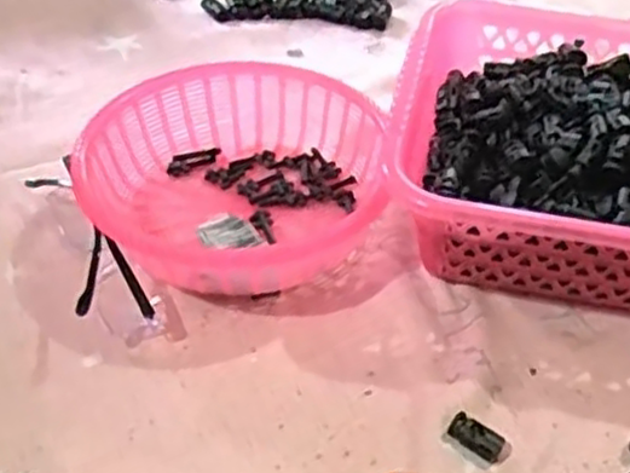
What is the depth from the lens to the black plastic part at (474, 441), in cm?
37.1
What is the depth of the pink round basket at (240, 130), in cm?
46.2
